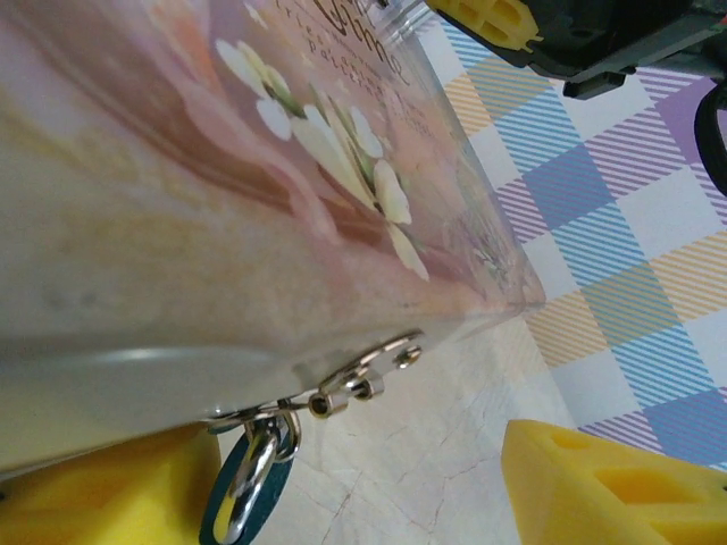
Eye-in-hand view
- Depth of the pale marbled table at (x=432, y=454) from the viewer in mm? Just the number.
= 222
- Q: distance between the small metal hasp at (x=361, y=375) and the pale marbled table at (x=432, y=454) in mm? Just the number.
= 168
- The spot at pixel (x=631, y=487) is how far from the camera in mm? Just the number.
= 71
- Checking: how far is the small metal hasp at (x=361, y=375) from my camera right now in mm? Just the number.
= 75
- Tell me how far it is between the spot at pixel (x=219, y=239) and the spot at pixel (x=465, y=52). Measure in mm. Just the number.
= 712
